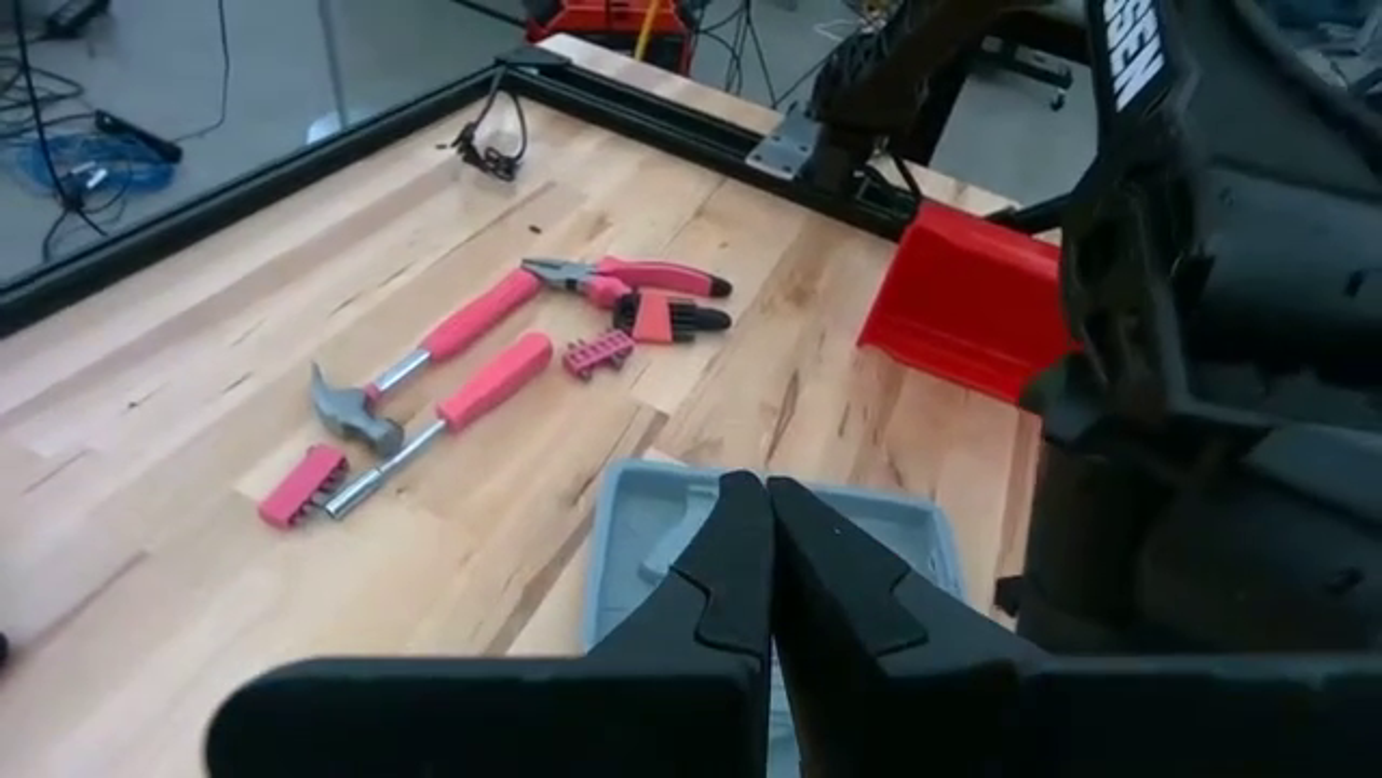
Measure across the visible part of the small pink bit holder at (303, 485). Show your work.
Real size ≈ 5.1 cm
Edges: (269, 521), (341, 449)
Size in the image = √((341 - 269)² + (521 - 449)²) = 102 px
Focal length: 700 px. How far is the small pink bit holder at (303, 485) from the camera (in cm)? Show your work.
Distance from the camera = focal length · real size / size in the image = 700 · 5.1 / 102 = 35.0 cm
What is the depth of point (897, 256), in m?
0.510
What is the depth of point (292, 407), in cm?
41.3
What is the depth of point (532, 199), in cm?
60.9
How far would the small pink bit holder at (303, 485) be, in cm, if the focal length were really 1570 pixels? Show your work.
Distance from the camera = focal length · real size / size in the image = 1570 · 5.1 / 102 = 78.5 cm
